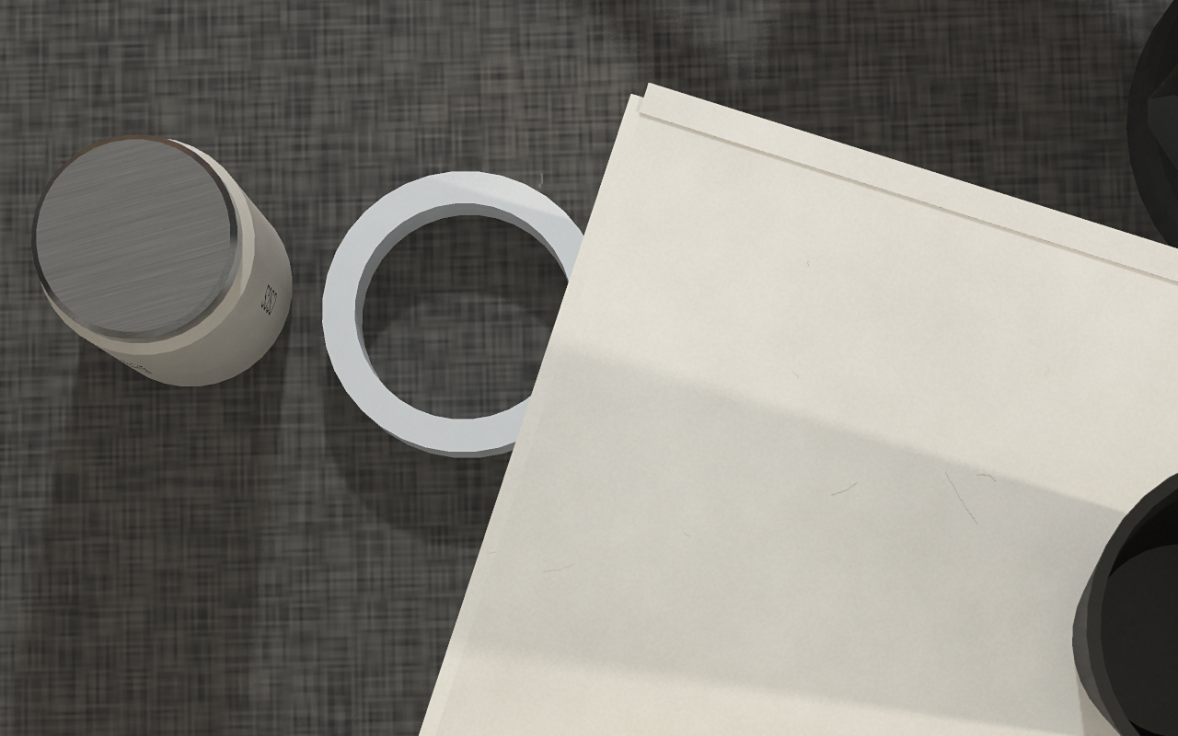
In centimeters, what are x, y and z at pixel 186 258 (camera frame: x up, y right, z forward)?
(3.5, -12.7, 89.0)

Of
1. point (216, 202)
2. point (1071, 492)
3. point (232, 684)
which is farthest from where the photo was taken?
point (232, 684)

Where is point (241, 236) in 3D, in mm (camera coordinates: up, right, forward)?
(42, -111, 902)

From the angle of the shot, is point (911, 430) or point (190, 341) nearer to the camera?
point (911, 430)

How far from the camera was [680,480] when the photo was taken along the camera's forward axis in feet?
2.346

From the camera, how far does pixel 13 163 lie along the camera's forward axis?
3.332ft

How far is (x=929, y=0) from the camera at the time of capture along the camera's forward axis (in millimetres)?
1013

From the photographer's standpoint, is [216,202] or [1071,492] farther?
[216,202]

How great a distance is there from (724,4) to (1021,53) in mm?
108

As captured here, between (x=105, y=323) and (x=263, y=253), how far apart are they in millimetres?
66

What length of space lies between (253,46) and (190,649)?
217 millimetres

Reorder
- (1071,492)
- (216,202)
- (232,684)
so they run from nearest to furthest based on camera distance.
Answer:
(1071,492) < (216,202) < (232,684)

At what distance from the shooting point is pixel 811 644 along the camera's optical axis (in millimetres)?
709

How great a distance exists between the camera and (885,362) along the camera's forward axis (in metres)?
0.717

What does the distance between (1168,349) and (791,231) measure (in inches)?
3.94

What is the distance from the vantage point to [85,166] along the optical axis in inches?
35.23

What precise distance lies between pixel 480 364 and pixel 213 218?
144 millimetres

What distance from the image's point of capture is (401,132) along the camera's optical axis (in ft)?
3.324

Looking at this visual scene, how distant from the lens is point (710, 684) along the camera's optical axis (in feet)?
2.325

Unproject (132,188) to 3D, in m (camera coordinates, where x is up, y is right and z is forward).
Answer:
(0.057, -0.145, 0.894)

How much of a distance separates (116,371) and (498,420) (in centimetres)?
14.1

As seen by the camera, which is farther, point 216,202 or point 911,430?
point 216,202

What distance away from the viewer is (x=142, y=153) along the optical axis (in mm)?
895
